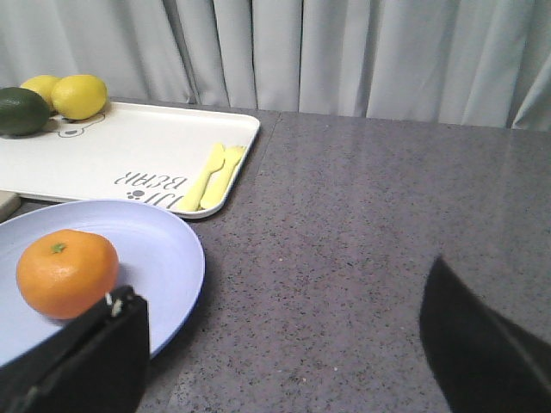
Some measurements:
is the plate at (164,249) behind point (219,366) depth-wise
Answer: yep
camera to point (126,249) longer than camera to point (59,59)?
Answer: nope
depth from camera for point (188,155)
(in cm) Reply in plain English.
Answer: About 57.8 cm.
